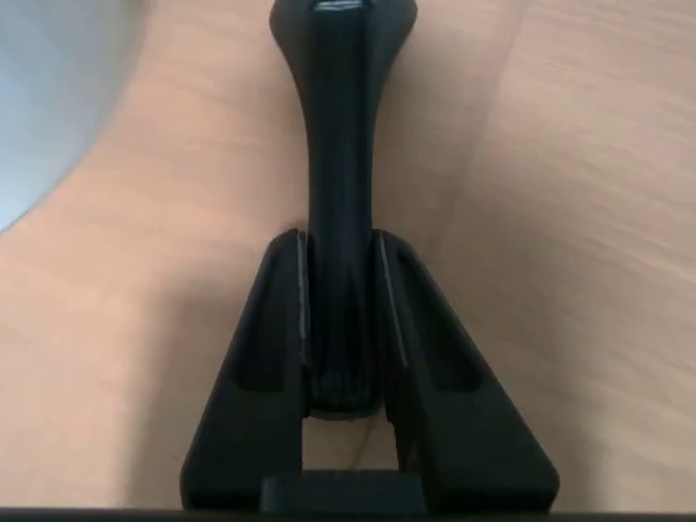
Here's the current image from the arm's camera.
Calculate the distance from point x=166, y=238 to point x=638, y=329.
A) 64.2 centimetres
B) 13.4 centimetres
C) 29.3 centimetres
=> B) 13.4 centimetres
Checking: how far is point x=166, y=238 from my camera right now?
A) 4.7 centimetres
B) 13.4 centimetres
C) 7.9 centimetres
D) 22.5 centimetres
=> B) 13.4 centimetres
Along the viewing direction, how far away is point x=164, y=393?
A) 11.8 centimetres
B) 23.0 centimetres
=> A) 11.8 centimetres
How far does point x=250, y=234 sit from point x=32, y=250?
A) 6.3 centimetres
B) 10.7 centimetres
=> A) 6.3 centimetres
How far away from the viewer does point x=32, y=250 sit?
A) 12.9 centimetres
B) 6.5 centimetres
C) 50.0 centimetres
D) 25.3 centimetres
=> A) 12.9 centimetres
